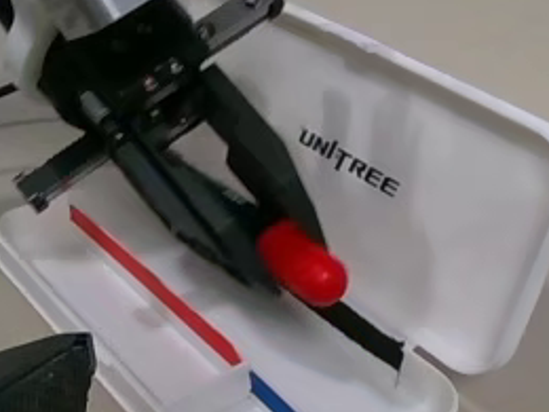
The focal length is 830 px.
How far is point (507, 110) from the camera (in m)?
0.253
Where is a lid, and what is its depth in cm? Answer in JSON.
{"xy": [442, 189], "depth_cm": 27.7}
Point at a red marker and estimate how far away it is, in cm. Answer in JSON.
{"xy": [303, 263], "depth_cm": 27.2}
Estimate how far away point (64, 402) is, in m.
0.092
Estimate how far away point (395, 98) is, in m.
0.284
